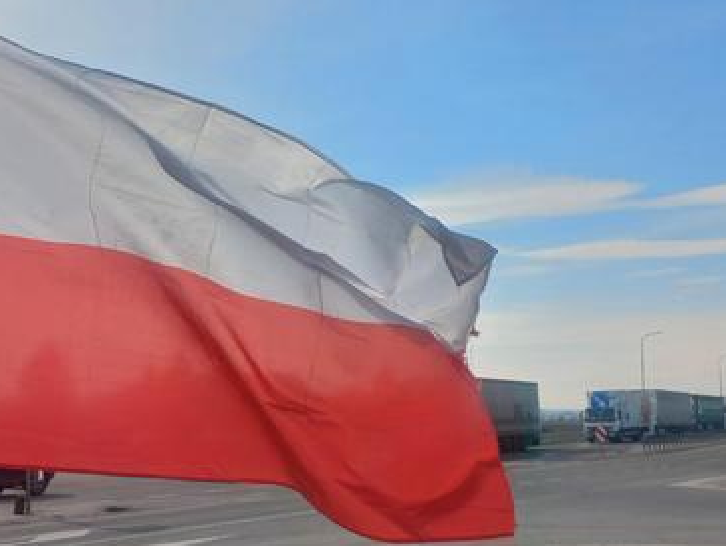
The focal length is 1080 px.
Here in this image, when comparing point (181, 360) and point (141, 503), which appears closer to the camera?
point (181, 360)

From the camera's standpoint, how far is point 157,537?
17455 mm

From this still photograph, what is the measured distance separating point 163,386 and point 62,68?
1.14 m

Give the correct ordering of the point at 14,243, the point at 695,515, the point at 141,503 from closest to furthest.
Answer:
the point at 14,243 → the point at 695,515 → the point at 141,503

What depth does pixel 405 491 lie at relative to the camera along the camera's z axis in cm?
369

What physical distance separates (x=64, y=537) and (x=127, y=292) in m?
15.1

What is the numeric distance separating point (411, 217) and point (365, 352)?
64cm

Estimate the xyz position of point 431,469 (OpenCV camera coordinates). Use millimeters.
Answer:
(241, 692, 3790)

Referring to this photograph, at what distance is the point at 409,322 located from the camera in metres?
4.11

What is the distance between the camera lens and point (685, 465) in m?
37.3

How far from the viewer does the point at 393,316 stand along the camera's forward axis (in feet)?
13.4

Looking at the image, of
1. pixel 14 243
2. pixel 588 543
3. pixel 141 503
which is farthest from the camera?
pixel 141 503

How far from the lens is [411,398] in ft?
12.8

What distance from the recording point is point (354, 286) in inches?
159

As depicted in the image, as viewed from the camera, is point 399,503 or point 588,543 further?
point 588,543

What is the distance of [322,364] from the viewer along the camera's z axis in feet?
12.6

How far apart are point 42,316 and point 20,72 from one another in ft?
2.72

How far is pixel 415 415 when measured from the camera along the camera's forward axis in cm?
389

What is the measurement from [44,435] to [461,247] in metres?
1.80

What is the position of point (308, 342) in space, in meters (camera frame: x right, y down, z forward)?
(-0.20, 0.25, 3.90)

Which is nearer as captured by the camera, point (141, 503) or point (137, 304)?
point (137, 304)

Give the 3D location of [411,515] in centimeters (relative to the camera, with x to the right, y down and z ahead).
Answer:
(17, 83, 366)

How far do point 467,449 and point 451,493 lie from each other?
0.17 meters
